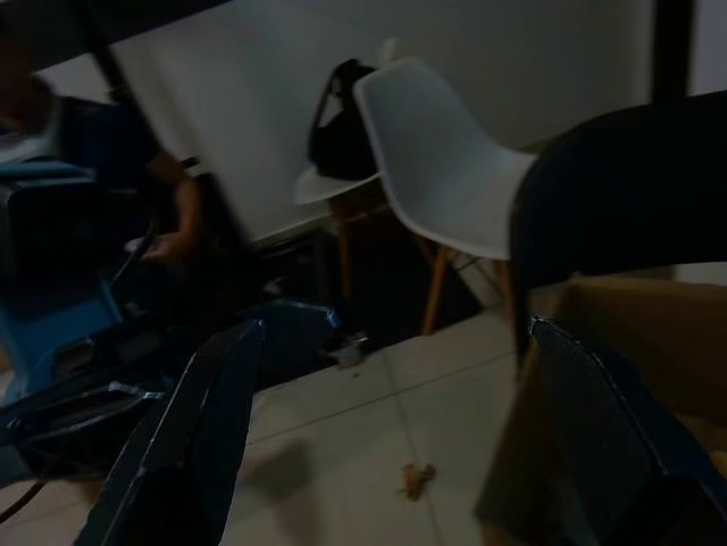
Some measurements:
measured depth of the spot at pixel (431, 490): 87 cm
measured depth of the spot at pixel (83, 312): 20 cm
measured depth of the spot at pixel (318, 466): 96 cm
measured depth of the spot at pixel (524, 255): 51 cm
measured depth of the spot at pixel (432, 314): 112 cm
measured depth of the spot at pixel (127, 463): 7 cm
